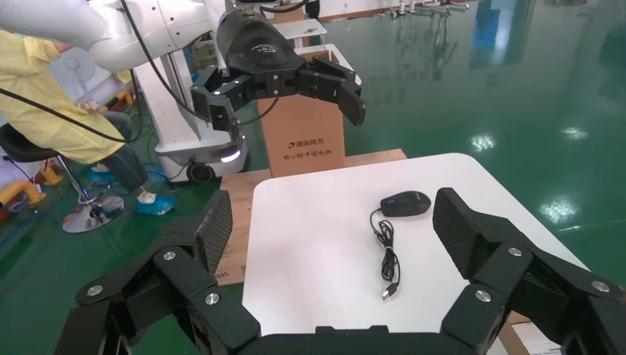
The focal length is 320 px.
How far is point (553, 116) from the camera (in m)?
2.34
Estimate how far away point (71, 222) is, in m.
2.03
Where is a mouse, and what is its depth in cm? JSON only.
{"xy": [405, 203], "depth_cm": 68.1}
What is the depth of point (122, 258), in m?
1.81
